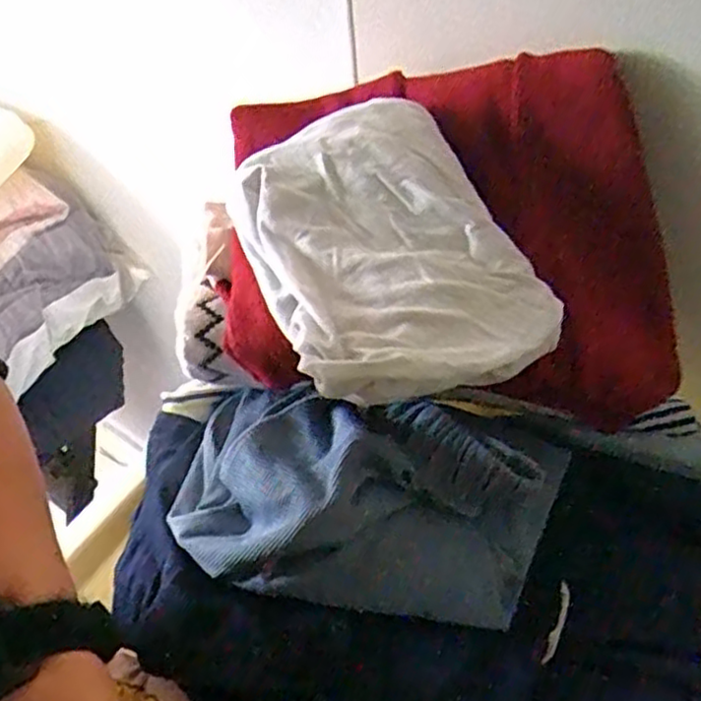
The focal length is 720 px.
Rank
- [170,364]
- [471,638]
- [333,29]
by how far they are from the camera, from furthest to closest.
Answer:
[170,364]
[333,29]
[471,638]

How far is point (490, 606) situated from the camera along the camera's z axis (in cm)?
38.7

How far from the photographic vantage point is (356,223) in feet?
1.27

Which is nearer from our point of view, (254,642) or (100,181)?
(254,642)

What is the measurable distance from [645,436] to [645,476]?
1.08 inches

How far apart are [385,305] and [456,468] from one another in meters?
0.11

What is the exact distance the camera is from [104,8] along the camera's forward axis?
0.82m

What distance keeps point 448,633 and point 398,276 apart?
0.630 feet

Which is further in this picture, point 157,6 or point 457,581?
point 157,6

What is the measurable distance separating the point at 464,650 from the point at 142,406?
95.9 centimetres

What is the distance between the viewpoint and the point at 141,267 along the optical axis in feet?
3.27

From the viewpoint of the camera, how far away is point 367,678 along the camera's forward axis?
1.248 feet

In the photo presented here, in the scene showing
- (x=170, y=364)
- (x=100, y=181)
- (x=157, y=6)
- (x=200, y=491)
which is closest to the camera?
(x=200, y=491)

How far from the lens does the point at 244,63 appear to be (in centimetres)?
70.6

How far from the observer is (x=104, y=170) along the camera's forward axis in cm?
96.1

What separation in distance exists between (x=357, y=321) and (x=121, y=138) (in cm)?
70.2

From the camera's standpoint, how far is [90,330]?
40.43 inches

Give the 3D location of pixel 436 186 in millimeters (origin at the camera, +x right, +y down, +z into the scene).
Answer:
(47, -89, 389)

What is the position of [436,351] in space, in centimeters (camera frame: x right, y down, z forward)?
(3.9, 0.1, 32.6)

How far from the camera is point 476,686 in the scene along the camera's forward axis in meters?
0.37

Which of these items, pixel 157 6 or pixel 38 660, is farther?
pixel 157 6

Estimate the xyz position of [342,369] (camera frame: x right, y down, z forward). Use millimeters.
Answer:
(-4, 8, 316)

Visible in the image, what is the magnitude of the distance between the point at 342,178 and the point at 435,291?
0.09 m
